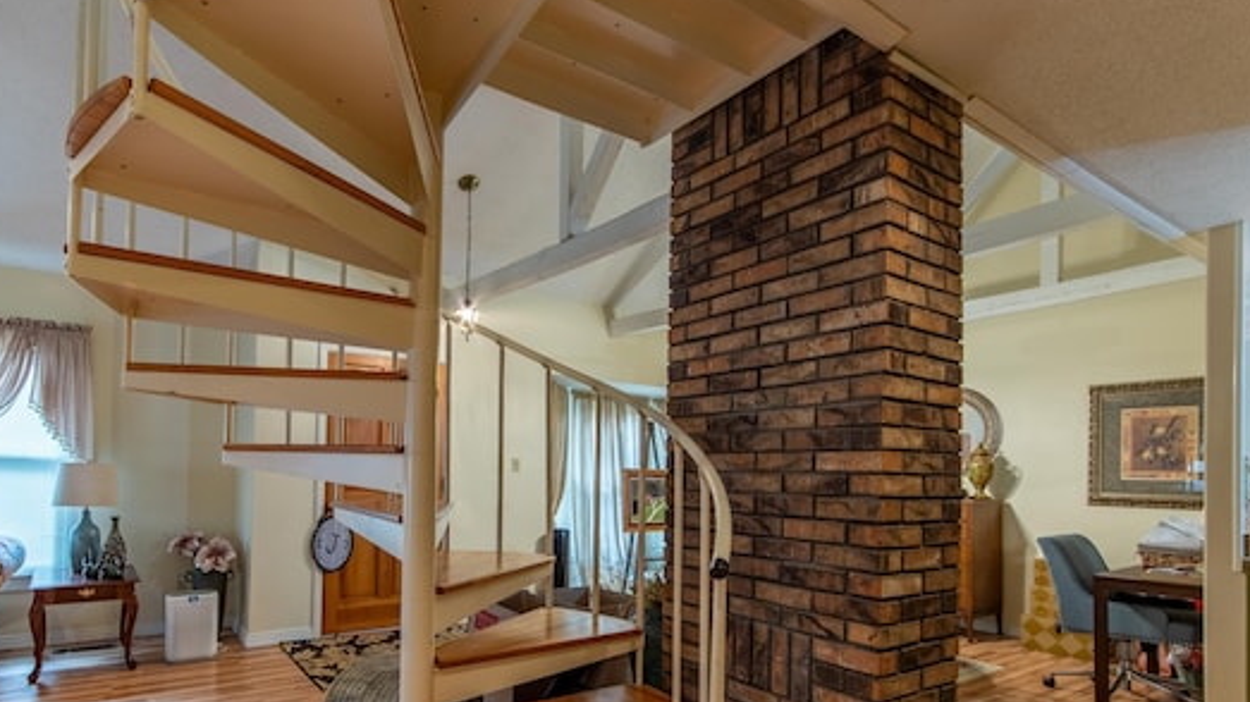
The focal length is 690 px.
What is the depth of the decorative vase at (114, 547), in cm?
428.9
